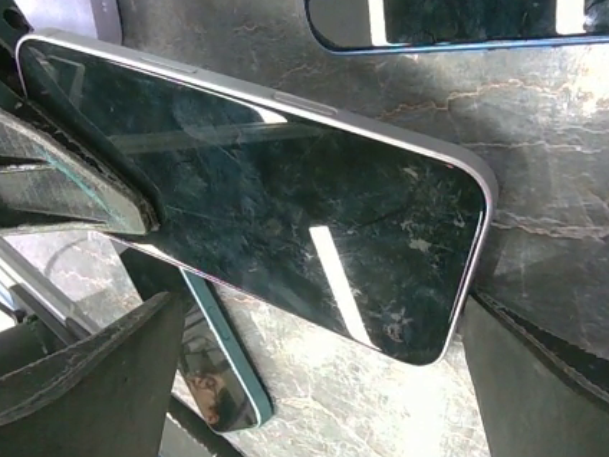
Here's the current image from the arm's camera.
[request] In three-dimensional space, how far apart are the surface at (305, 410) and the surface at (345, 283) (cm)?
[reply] 10.3 cm.
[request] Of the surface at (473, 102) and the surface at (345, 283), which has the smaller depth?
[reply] The surface at (473, 102).
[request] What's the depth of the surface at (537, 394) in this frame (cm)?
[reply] 9.7 cm.
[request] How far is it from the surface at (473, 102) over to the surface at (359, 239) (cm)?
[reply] 4.4 cm.
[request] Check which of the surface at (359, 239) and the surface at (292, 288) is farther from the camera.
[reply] The surface at (292, 288).
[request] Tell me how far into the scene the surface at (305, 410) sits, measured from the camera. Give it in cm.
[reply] 23.8 cm.
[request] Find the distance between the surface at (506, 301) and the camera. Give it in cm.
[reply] 14.2 cm.
